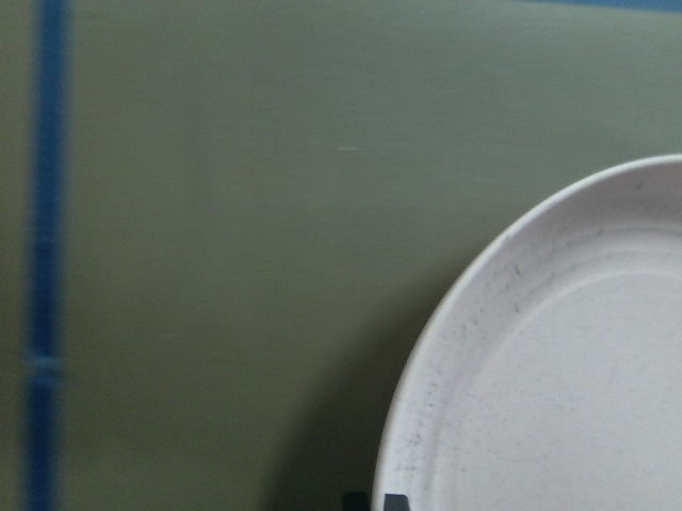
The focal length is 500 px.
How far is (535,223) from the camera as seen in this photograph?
0.18 m

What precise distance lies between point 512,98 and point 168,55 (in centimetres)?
14.3

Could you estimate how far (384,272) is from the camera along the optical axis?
0.21 meters

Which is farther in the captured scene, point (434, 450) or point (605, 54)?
point (605, 54)

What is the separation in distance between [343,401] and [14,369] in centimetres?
12.2

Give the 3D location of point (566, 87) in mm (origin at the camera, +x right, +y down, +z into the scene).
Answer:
(102, -77, 224)

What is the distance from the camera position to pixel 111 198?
180 mm

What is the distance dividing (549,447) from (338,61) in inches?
6.72

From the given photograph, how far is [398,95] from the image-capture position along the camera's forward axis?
0.20m

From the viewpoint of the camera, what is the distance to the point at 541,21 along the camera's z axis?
0.718ft

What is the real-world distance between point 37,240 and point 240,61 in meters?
0.10

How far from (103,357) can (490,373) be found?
0.14 meters

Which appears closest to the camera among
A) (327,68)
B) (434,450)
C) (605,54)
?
(434,450)

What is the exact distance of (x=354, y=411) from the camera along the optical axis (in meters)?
0.20

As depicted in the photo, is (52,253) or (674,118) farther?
(674,118)

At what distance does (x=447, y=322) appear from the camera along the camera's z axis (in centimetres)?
17.0

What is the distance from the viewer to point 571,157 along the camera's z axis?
22.6 centimetres

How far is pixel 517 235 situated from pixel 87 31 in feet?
0.55

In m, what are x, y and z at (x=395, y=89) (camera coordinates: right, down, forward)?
(0.022, -0.070, 0.204)

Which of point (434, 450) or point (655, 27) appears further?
point (655, 27)

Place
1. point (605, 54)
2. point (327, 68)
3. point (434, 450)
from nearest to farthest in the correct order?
1. point (434, 450)
2. point (327, 68)
3. point (605, 54)

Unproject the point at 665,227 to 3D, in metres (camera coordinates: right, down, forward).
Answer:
(0.130, -0.012, 0.198)

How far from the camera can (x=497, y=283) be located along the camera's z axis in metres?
0.18
